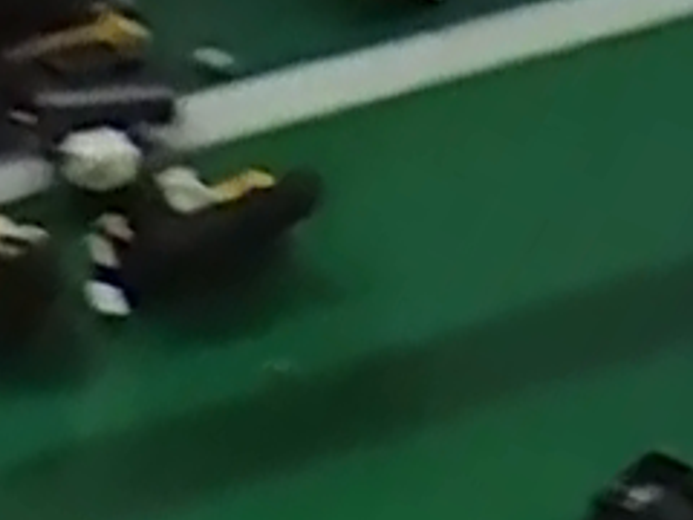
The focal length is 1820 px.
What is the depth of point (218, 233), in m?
0.696
